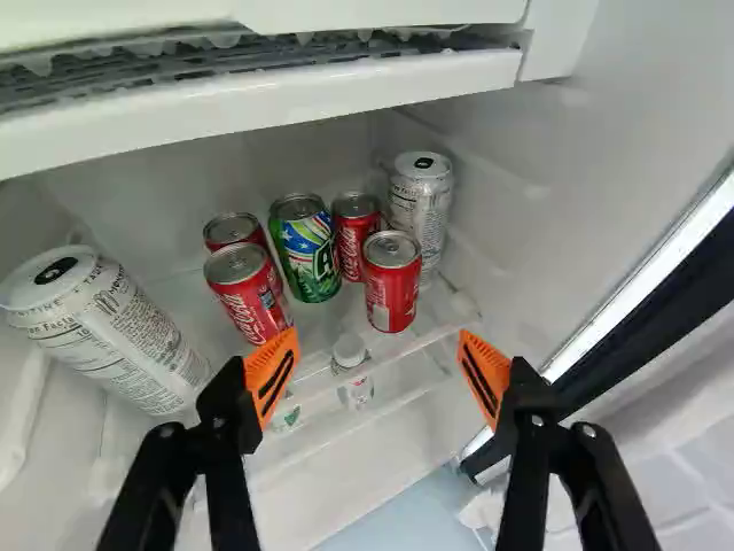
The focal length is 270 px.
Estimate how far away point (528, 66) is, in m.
0.14
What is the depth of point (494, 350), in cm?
15.9
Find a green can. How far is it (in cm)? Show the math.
Pixel: (304, 253)
Opposite edges: (294, 195), (313, 302)
Span in the image = sqrt((313 - 294)^2 + (302 - 195)^2) = 109 px
Real span: about 12.0 cm
Distance = focal length * real span / span in the image = 270 * 12.0 / 109 = 29.7 cm
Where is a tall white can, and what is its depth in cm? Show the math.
Pixel: (421, 211)
Opposite edges: (388, 208), (447, 216)
Span in the image = sqrt((447 - 388)^2 + (216 - 208)^2) = 60 px
Real span: about 6.0 cm
Distance = focal length * real span / span in the image = 270 * 6.0 / 60 = 27.0 cm
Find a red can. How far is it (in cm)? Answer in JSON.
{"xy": [392, 287], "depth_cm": 25.5}
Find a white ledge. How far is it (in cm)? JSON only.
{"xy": [265, 106], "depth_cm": 10.6}
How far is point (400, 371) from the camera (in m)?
0.46
